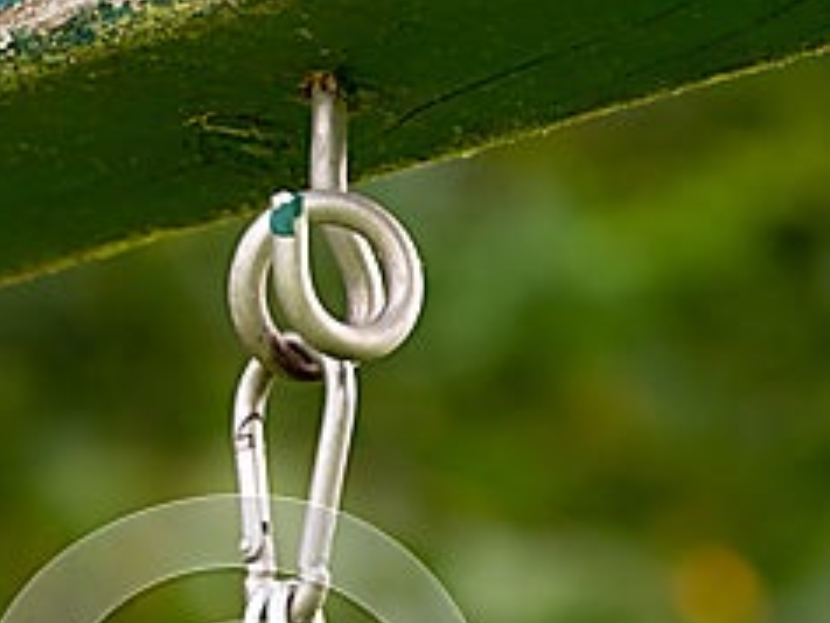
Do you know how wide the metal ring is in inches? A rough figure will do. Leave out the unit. 2
